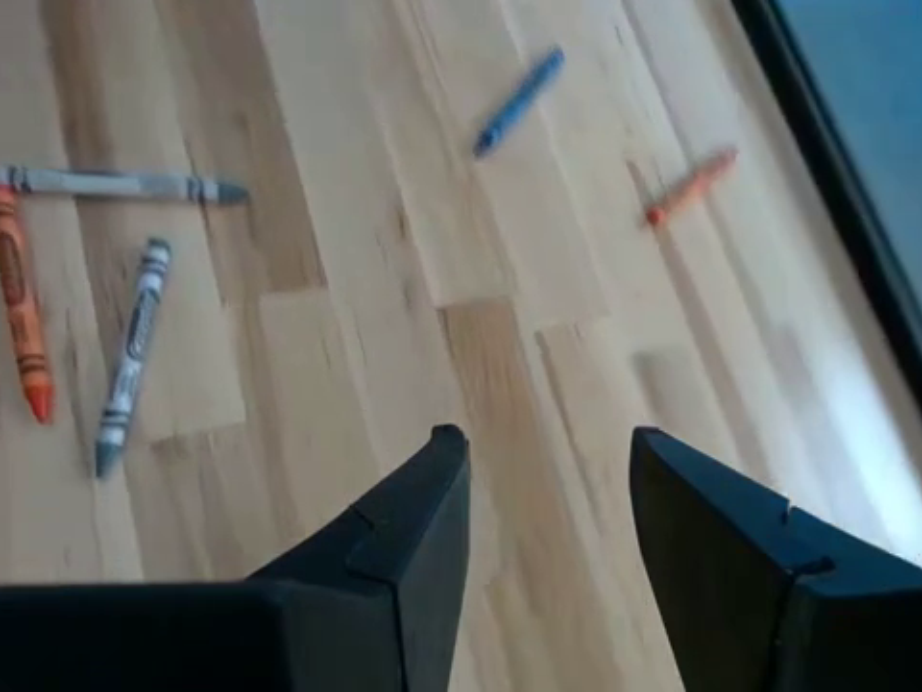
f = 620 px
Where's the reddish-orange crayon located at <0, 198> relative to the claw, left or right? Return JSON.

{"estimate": "left"}

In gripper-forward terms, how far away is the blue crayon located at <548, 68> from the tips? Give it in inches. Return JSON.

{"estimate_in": 11.3}

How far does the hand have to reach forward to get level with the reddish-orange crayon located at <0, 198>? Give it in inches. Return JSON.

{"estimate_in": 5.4}

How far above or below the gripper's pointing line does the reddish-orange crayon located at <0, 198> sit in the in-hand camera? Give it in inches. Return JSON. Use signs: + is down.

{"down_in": -1.1}

